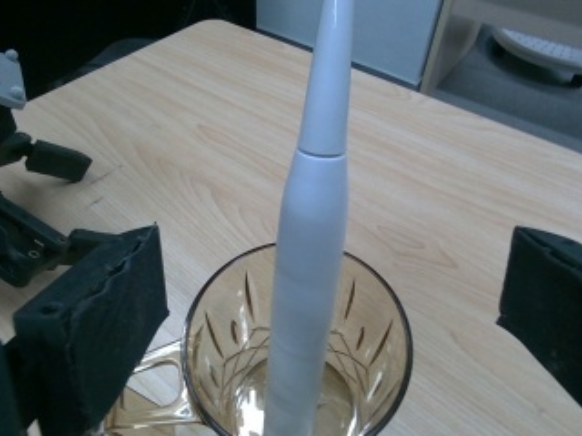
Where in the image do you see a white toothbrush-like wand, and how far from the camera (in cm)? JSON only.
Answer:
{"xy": [310, 264], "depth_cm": 13.4}

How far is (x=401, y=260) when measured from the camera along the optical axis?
0.27 metres

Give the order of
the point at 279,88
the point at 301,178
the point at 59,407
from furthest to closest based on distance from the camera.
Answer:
the point at 279,88
the point at 301,178
the point at 59,407

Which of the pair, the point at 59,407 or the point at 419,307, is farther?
the point at 419,307

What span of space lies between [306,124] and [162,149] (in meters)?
0.26

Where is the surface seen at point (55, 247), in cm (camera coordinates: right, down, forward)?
(-13.1, 1.7, 22.1)

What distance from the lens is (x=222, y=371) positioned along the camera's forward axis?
0.17 metres

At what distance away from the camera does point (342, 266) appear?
0.16 metres

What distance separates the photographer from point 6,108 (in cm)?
20.5

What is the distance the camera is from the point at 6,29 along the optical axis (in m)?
1.14

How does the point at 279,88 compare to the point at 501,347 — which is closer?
the point at 501,347

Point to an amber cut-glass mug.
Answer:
(388, 318)

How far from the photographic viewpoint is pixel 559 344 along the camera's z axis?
0.246 ft

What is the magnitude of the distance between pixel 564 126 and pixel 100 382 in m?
1.67

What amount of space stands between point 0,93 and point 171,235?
132 millimetres

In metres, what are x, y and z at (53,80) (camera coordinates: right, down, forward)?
(-0.793, -0.460, 1.330)

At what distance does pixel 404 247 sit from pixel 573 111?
153.9 centimetres

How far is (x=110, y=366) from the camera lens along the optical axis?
0.07 m

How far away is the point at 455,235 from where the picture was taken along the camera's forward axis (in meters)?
0.29
